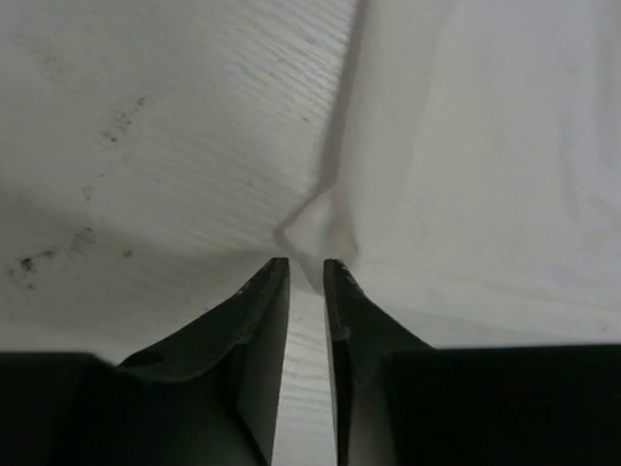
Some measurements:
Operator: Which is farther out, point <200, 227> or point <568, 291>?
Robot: Point <568, 291>
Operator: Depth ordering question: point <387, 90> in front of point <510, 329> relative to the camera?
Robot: Yes
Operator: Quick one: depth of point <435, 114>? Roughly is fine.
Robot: 169 millimeters
